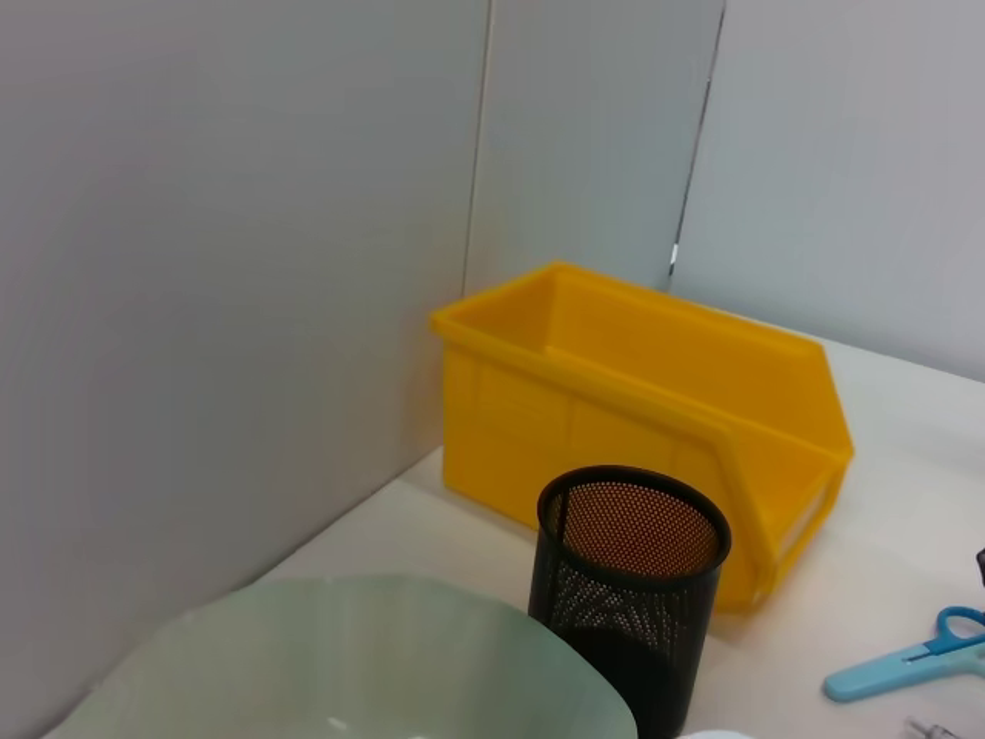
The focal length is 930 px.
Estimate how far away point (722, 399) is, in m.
0.59
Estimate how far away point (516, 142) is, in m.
0.60
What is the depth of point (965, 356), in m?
0.83
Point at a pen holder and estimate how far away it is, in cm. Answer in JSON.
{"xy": [630, 591], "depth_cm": 37.2}
